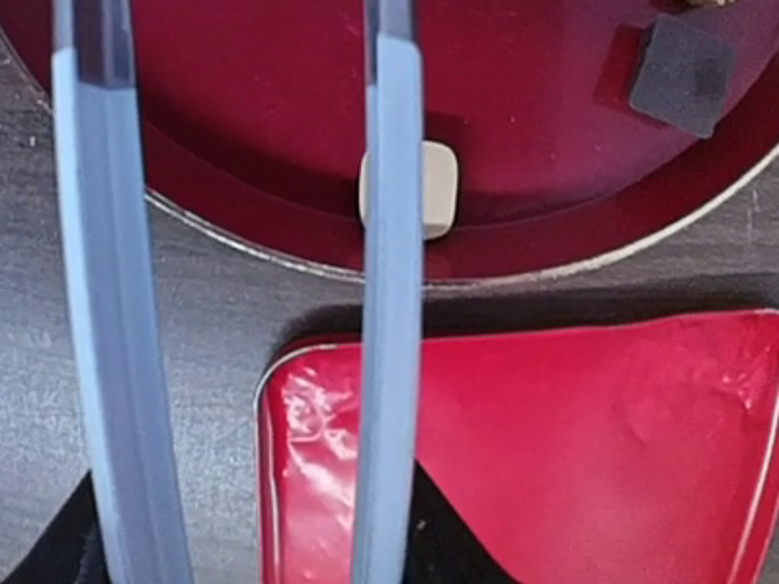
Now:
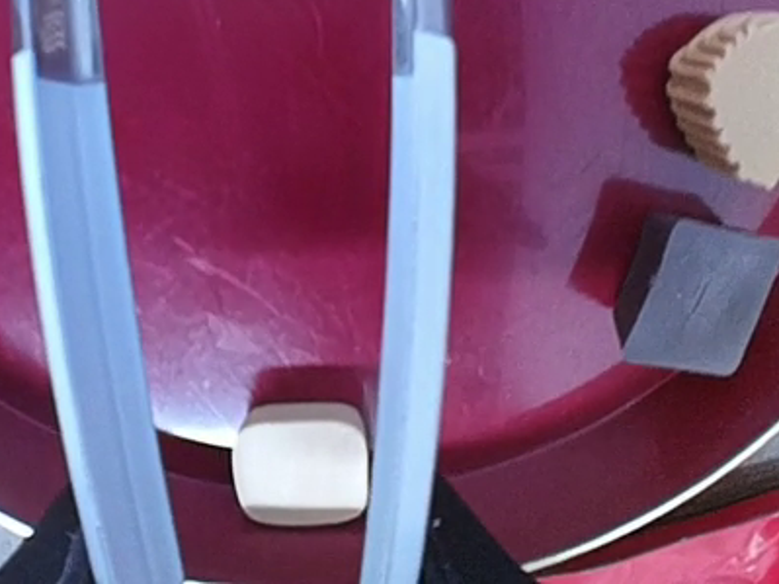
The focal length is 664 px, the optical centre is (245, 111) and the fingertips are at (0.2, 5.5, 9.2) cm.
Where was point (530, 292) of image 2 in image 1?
[569, 76]
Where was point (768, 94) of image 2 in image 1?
out of view
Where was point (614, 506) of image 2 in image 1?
[628, 232]
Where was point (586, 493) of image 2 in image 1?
[610, 224]
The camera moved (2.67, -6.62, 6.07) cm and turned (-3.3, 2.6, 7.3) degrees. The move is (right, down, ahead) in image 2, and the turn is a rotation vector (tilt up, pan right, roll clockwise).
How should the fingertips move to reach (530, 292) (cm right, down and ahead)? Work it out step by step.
In image 1: (569, 76)
Lens distortion: too large to triangulate
Depth ≈ 11.6 cm
Right of the camera ≈ 5.4 cm
Down from the camera ≈ 3.5 cm
Offset = (right, down, depth) - fingertips = (5.4, 3.5, 11.6) - (0.2, 5.5, 9.2) = (5.2, -2.0, 2.4) cm
Between the fingers? no
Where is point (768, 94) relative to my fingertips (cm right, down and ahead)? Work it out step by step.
In image 1: out of view, so can't triangulate
Depth ≈ 8.6 cm
Right of the camera ≈ 8.6 cm
Down from the camera ≈ -0.3 cm
Offset = (right, down, depth) - fingertips = (8.6, -0.3, 8.6) - (0.2, 5.5, 9.2) = (8.4, -5.8, -0.6) cm
Between the fingers? no
